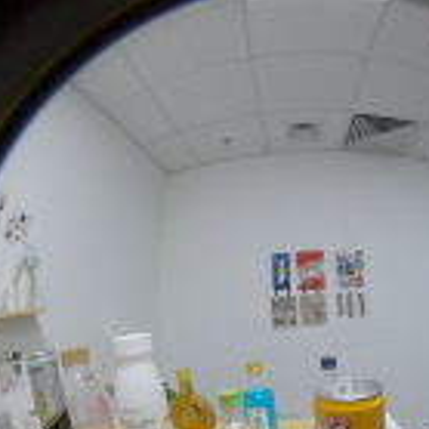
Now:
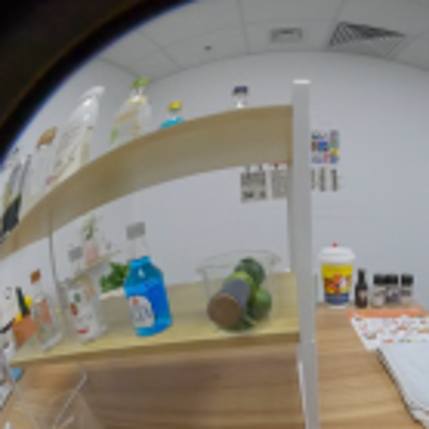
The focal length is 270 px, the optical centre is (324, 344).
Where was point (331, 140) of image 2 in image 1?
[356, 261]
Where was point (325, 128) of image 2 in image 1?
[350, 247]
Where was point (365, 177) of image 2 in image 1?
[390, 299]
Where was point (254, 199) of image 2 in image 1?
[285, 325]
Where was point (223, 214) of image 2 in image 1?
[255, 340]
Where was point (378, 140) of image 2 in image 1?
[399, 257]
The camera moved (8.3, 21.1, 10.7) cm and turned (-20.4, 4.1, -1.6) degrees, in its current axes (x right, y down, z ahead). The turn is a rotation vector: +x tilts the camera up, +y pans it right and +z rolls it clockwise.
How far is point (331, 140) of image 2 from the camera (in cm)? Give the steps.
Match in image 1: (356, 261)
Lens distortion: too large to triangulate
Depth by eye: about 154.4 cm
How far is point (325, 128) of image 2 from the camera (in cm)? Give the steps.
Match in image 1: (350, 247)
Lens distortion: too large to triangulate
Depth by eye: about 148.8 cm
